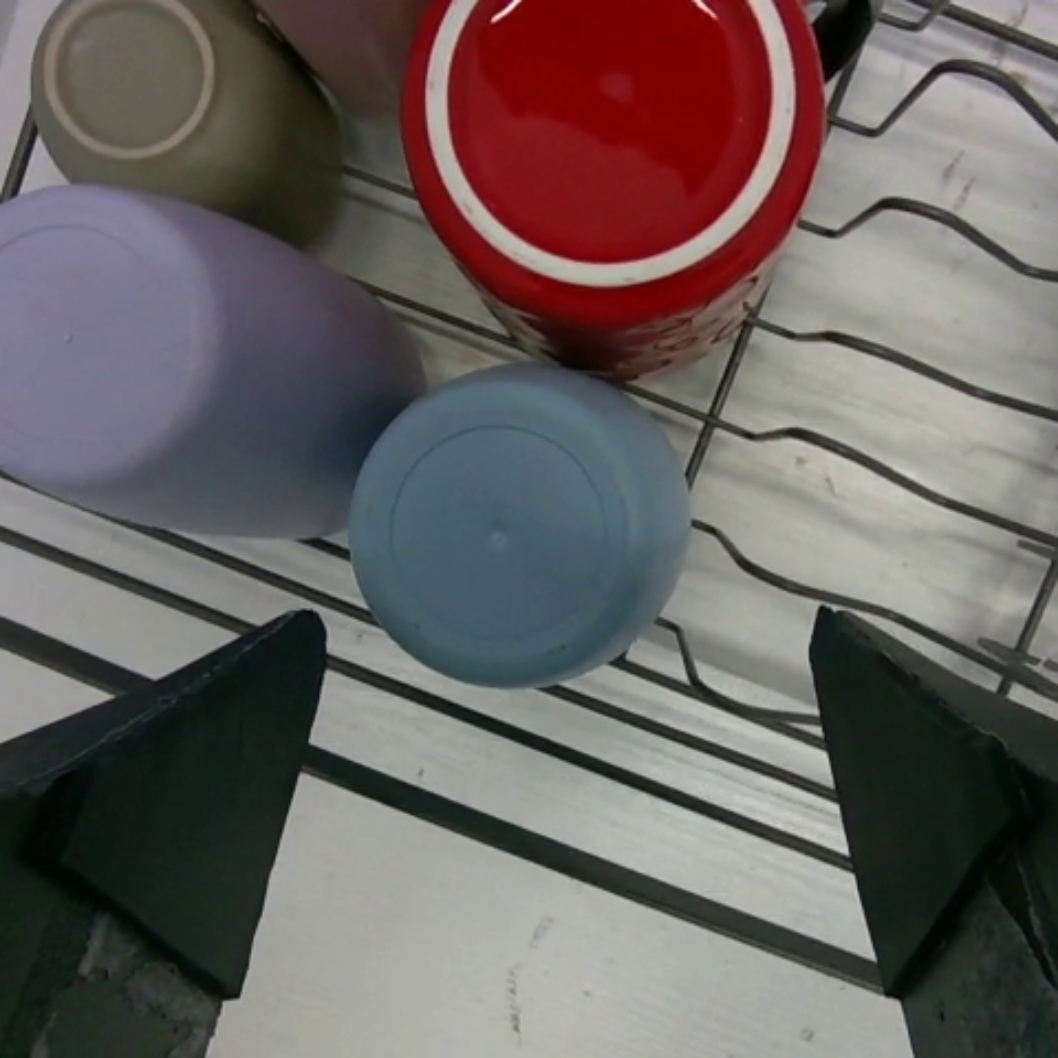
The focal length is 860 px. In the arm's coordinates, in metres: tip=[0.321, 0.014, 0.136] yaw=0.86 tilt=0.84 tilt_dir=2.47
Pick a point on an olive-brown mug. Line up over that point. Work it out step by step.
Olive-brown mug: at (153, 100)
Where the gripper would land: (564, 667)
Offset right in the image ~ -0.100 m
Offset up in the image ~ 0.126 m
Image right, in the arm's axes = (cos(yaw), sin(yaw)) = (cos(0.86), sin(0.86)) = (0.652, 0.758)
Image up, in the arm's axes = (-sin(yaw), cos(yaw)) = (-0.758, 0.652)
Move = offset right * image right + offset up * image up = -0.100 * (0.652, 0.758) + 0.126 * (-0.758, 0.652) = (-0.161, 0.006) m
New position = tip + move = (0.321, 0.014) + (-0.161, 0.006) = (0.160, 0.020) m
Distance to move = sqrt((-0.161)**2 + 0.006**2) = 0.161 m
Lined up before the move (within 0.02 m)? 0.161 >= 0.02, so no
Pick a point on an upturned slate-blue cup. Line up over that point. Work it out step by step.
Upturned slate-blue cup: at (521, 525)
Where the gripper would land: (564, 667)
Offset right in the image ~ -0.008 m
Offset up in the image ~ 0.026 m
Image right, in the arm's axes = (cos(yaw), sin(yaw)) = (cos(0.86), sin(0.86)) = (0.652, 0.758)
Image up, in the arm's axes = (-sin(yaw), cos(yaw)) = (-0.758, 0.652)
Move = offset right * image right + offset up * image up = -0.008 * (0.652, 0.758) + 0.026 * (-0.758, 0.652) = (-0.025, 0.011) m
New position = tip + move = (0.321, 0.014) + (-0.025, 0.011) = (0.296, 0.025) m
Distance to move = sqrt((-0.025)**2 + 0.011**2) = 0.027 m
Lined up before the move (within 0.02 m)? 0.027 >= 0.02, so no
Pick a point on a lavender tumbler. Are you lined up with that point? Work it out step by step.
Lavender tumbler: at (133, 353)
Where the gripper would land: (564, 667)
Offset right in the image ~ -0.076 m
Offset up in the image ~ 0.056 m
Image right, in the arm's axes = (cos(yaw), sin(yaw)) = (cos(0.86), sin(0.86)) = (0.652, 0.758)
Image up, in the arm's axes = (-sin(yaw), cos(yaw)) = (-0.758, 0.652)
Move = offset right * image right + offset up * image up = -0.076 * (0.652, 0.758) + 0.056 * (-0.758, 0.652) = (-0.092, -0.021) m
New position = tip + move = (0.321, 0.014) + (-0.092, -0.021) = (0.229, -0.007) m
Distance to move = sqrt((-0.092)**2 + (-0.021)**2) = 0.094 m
Lined up (within 0.02 m)? 0.094 >= 0.02, so no
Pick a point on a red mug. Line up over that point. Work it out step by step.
Red mug: at (616, 131)
Where the gripper would land: (564, 667)
Offset right in the image ~ 0.009 m
Offset up in the image ~ 0.100 m
Image right, in the arm's axes = (cos(yaw), sin(yaw)) = (cos(0.86), sin(0.86)) = (0.652, 0.758)
Image up, in the arm's axes = (-sin(yaw), cos(yaw)) = (-0.758, 0.652)
Move = offset right * image right + offset up * image up = 0.009 * (0.652, 0.758) + 0.100 * (-0.758, 0.652) = (-0.070, 0.072) m
New position = tip + move = (0.321, 0.014) + (-0.070, 0.072) = (0.251, 0.086) m
Distance to move = sqrt((-0.070)**2 + 0.072**2) = 0.100 m
Lined up before the move (within 0.02 m)? 0.100 >= 0.02, so no
